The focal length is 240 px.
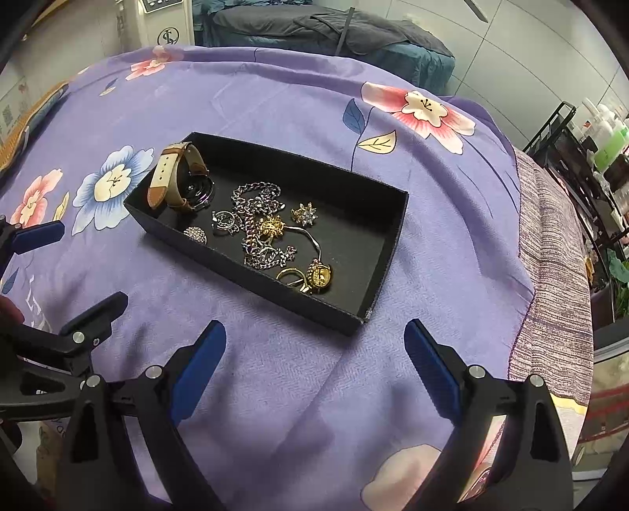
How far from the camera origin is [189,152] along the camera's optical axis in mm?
179

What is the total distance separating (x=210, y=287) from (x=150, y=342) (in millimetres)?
63

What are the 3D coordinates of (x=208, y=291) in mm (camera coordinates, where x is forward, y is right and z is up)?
(159, -74, -26)

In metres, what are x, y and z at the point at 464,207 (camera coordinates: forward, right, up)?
(0.199, 0.147, 0.046)

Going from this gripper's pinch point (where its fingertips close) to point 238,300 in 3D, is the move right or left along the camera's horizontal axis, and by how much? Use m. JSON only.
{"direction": "left", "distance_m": 0.052}

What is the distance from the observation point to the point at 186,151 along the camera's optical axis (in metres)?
0.18

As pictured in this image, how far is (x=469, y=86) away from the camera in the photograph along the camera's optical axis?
31.28 inches

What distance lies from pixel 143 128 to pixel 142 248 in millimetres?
217

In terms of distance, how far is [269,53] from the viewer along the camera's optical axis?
319mm

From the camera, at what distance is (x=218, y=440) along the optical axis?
10.8 cm

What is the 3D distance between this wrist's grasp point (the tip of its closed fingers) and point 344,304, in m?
0.04

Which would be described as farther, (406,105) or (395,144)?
(406,105)

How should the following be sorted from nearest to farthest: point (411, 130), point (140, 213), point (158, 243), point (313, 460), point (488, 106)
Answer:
point (313, 460)
point (140, 213)
point (158, 243)
point (411, 130)
point (488, 106)

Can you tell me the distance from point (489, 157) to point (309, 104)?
9.86 inches

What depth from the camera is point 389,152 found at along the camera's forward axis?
0.23m

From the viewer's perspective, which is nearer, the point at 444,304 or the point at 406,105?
the point at 444,304

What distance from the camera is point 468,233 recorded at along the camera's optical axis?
19.9 centimetres

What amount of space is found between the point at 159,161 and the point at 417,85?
34.43 inches

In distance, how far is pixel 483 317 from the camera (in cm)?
16.7

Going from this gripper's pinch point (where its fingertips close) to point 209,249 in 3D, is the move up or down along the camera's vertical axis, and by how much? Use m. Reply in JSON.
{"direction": "up", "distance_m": 0.039}

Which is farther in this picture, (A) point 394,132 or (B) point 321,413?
(A) point 394,132

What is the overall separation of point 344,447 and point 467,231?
0.688 feet

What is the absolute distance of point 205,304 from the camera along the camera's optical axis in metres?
0.15

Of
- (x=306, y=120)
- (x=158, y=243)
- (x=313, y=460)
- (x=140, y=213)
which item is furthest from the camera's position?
(x=306, y=120)

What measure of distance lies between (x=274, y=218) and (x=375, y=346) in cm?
11.7

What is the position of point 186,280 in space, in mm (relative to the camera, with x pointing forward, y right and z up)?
(162, -94, -19)

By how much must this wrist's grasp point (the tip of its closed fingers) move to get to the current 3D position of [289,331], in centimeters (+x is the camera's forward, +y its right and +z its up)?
(1.8, -1.6, -1.3)
